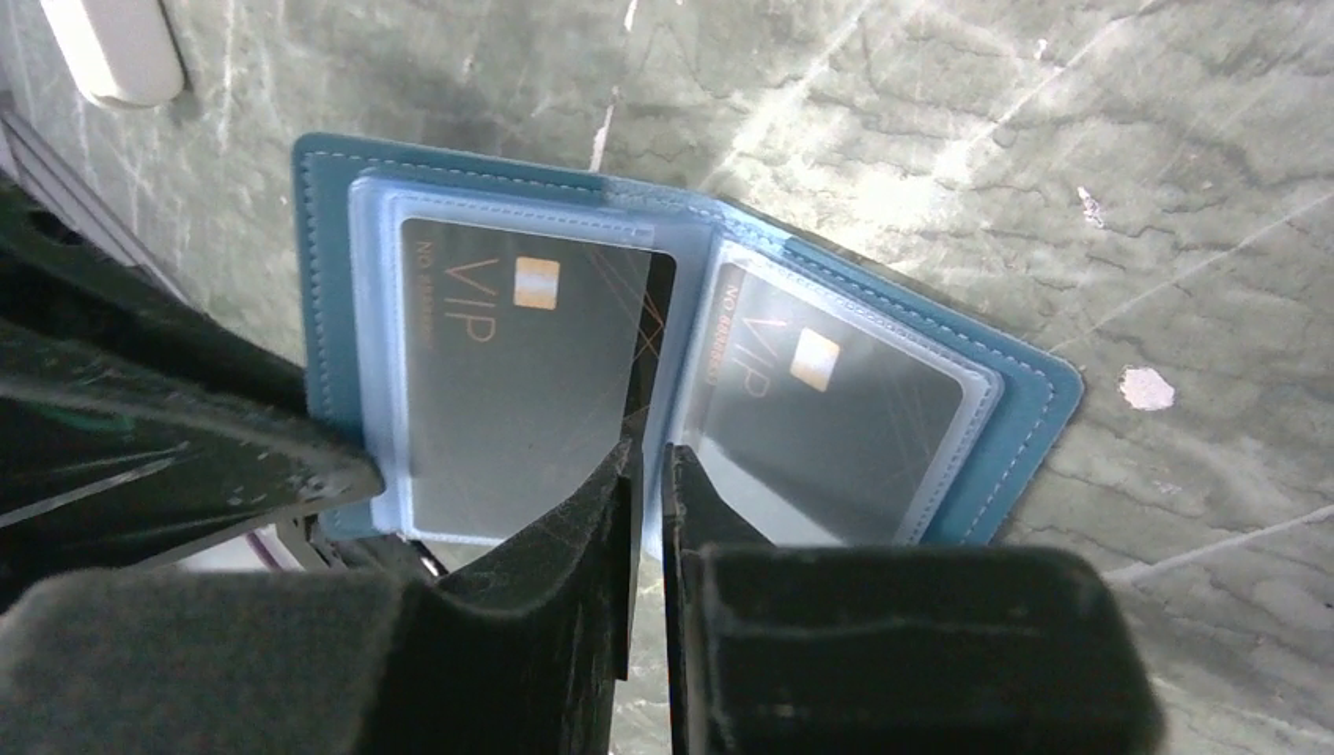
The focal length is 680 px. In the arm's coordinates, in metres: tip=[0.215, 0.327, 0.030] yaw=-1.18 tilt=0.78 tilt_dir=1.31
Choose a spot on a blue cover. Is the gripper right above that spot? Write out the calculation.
Blue cover: at (540, 195)
Going straight down, the gripper lands at: (692, 434)
Error right in the image ≈ -0.018 m
Error up in the image ≈ 0.056 m
Image right, in the arm's axes = (cos(yaw), sin(yaw)) = (cos(-1.18), sin(-1.18)) = (0.381, -0.925)
Image up, in the arm's axes = (-sin(yaw), cos(yaw)) = (0.925, 0.381)
Move = error right * image right + error up * image up = -0.018 * (0.381, -0.925) + 0.056 * (0.925, 0.381) = (0.045, 0.038) m
New position = tip + move = (0.215, 0.327) + (0.045, 0.038) = (0.260, 0.365) m
Distance to move = sqrt(0.045^2 + 0.038^2) = 0.059 m
Lined up (within 0.02 m)? 0.059 >= 0.02, so no
